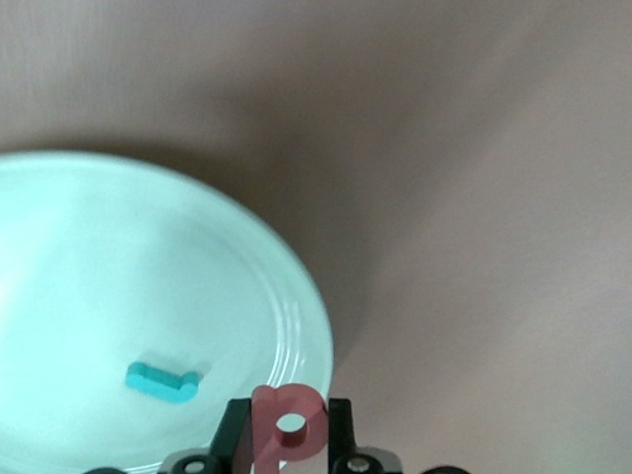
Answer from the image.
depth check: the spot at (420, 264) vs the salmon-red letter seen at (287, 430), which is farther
The spot at (420, 264).
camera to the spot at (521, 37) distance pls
0.197 metres.
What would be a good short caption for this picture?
Gripper holding a piece near a plate
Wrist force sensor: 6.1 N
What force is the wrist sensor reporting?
The wrist force sensor reads 6.1 N.
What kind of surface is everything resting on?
A plain greyish-brown surface
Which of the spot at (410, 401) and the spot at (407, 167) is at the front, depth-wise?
The spot at (407, 167).
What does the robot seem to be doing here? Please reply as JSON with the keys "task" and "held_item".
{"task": "moving small plastic pieces to or from a plate", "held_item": "reddish-pink piece with a round hole"}
